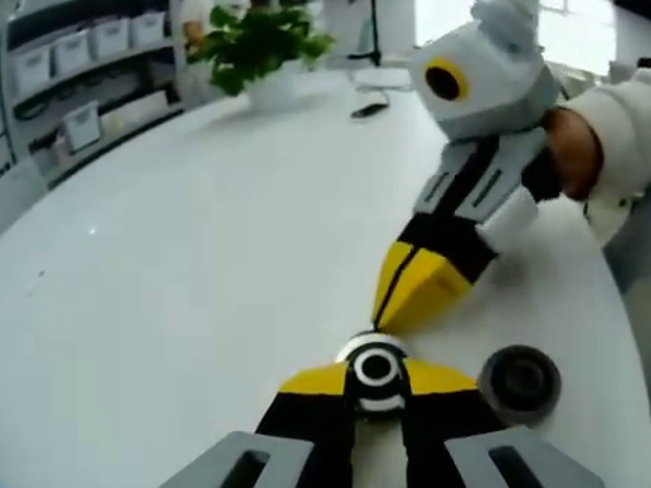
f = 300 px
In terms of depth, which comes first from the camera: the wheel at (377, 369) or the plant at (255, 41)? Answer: The wheel.
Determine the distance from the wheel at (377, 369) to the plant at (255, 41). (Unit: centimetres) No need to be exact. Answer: 69 centimeters.
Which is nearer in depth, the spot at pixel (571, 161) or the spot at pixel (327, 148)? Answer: The spot at pixel (571, 161).
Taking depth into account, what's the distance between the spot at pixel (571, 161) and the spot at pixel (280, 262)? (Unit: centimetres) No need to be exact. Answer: 21 centimeters.
